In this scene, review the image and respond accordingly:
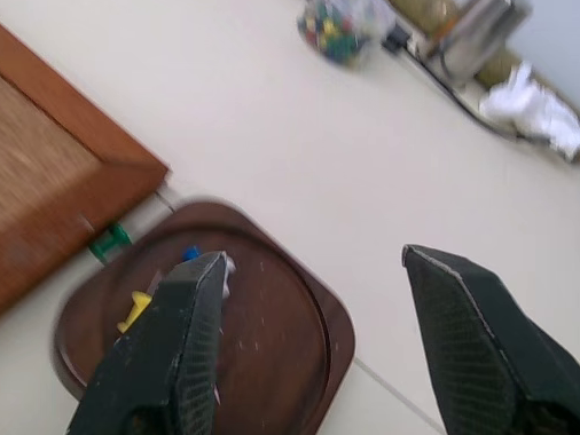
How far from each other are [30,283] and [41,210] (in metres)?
0.03

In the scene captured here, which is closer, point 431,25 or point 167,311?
point 167,311

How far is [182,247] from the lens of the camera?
167 millimetres

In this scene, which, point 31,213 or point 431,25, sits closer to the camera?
point 31,213

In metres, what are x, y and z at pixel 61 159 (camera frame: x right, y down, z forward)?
(-0.082, -0.021, 0.159)

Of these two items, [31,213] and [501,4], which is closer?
[31,213]

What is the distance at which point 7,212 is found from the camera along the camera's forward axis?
138 mm

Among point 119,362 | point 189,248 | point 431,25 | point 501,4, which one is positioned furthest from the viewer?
point 431,25

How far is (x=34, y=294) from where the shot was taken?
5.42 inches

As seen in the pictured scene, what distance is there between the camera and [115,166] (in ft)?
0.55

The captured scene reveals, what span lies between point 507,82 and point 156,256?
50.3 cm

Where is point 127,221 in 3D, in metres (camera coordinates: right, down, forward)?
(-0.060, 0.001, 0.166)

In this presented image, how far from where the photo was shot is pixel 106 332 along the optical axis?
0.443 ft

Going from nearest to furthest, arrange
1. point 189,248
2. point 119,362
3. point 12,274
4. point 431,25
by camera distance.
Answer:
point 119,362
point 12,274
point 189,248
point 431,25

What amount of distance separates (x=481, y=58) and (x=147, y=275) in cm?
45.4

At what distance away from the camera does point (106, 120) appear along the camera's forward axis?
177 millimetres

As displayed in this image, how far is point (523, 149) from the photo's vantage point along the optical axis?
0.49 m

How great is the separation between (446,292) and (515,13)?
0.45 meters

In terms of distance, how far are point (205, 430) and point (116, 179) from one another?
0.12 meters

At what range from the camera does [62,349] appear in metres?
0.13

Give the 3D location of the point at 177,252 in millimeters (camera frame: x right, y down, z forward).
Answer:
(-41, 13, 165)

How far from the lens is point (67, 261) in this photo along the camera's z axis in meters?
0.14

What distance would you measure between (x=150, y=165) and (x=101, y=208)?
0.099 ft
